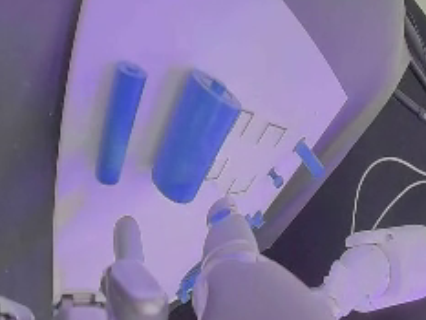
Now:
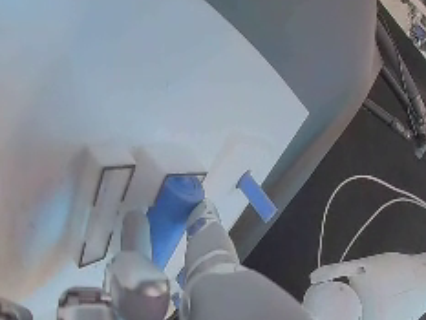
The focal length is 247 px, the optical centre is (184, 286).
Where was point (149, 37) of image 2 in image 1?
[272, 35]
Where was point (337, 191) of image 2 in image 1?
[369, 169]
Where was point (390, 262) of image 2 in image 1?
[414, 232]
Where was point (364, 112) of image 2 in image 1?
[394, 101]
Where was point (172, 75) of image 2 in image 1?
[277, 59]
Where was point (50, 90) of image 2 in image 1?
[227, 52]
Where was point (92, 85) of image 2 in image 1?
[244, 55]
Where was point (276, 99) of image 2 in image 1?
[327, 82]
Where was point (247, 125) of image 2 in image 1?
[307, 98]
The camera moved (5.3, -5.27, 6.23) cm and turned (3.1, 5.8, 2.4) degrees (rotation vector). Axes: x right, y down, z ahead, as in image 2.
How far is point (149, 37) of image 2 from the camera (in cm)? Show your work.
In image 1: (272, 35)
Lens distortion: too large to triangulate
Estimated depth ≈ 7.5 cm
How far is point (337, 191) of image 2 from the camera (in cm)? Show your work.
In image 1: (369, 169)
Lens distortion: too large to triangulate
Estimated depth ≈ 57.9 cm
